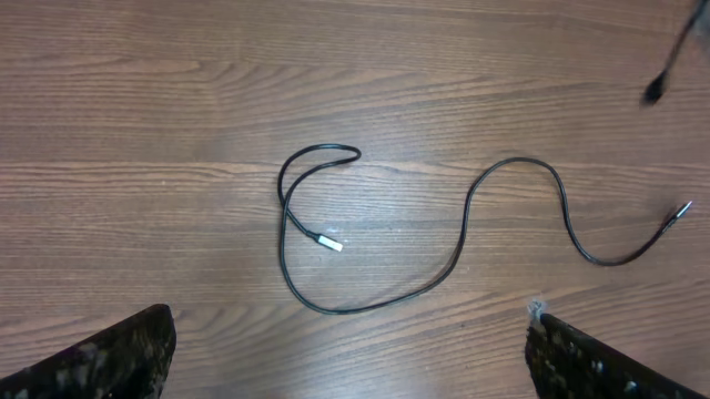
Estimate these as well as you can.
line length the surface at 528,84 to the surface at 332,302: 39 centimeters
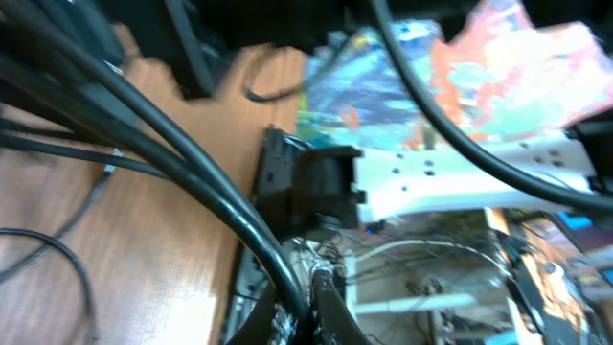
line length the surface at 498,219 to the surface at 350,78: 84 centimeters
